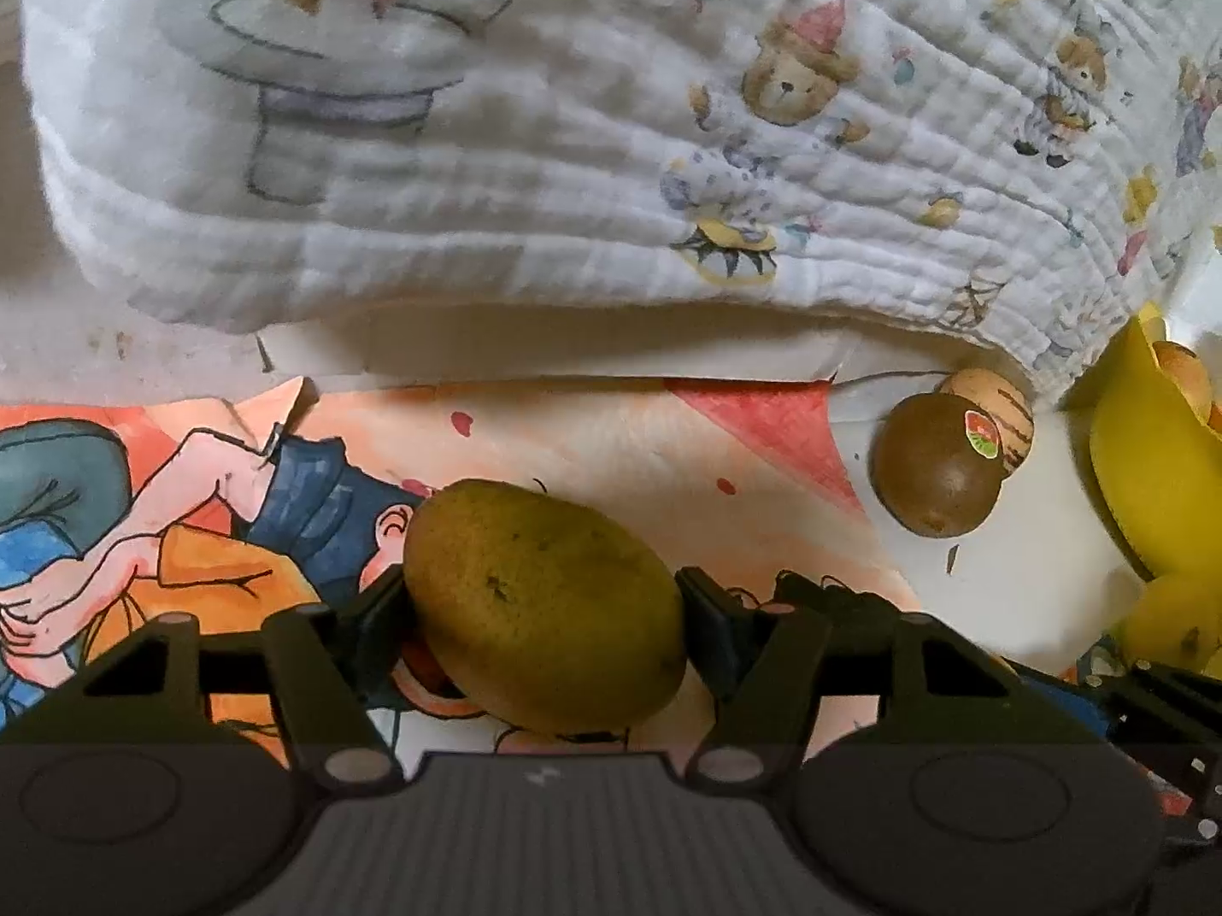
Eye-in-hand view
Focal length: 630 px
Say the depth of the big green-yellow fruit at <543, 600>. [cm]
12.0cm.
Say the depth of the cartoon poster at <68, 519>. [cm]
14.3cm.
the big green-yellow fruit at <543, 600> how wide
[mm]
65mm.
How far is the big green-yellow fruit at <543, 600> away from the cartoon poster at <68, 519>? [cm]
13.9cm.
